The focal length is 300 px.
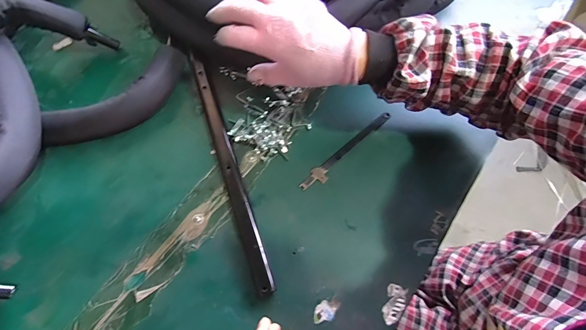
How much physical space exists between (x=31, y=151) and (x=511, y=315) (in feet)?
1.800

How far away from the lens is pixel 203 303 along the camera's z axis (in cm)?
34.0

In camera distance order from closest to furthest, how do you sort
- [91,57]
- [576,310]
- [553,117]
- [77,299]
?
1. [576,310]
2. [553,117]
3. [77,299]
4. [91,57]

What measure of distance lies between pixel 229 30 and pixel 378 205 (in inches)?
10.95

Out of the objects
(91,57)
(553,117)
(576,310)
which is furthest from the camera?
(91,57)

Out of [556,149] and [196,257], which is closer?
[556,149]

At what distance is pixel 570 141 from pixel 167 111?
1.571 feet

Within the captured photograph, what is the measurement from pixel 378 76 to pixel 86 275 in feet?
1.375

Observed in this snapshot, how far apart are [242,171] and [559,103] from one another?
35.0 centimetres

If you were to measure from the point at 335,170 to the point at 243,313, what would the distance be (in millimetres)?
211

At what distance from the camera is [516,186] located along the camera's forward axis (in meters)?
1.006

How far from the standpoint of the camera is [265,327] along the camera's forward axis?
0.938ft

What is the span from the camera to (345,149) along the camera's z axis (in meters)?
0.422

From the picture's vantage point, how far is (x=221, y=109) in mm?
447

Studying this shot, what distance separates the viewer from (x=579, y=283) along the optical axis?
23.4cm

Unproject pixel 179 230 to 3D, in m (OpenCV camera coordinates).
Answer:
(-0.144, 0.084, 0.376)

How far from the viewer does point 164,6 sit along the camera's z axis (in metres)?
0.454

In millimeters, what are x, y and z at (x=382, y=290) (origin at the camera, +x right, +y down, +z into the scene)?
(105, 147, 347)

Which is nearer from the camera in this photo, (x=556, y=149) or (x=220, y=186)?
(x=556, y=149)

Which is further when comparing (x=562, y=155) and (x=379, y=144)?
(x=379, y=144)

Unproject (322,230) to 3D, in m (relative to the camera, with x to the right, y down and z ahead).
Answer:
(0.038, 0.084, 0.376)

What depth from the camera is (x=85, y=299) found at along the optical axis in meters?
0.348

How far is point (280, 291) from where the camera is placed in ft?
1.131
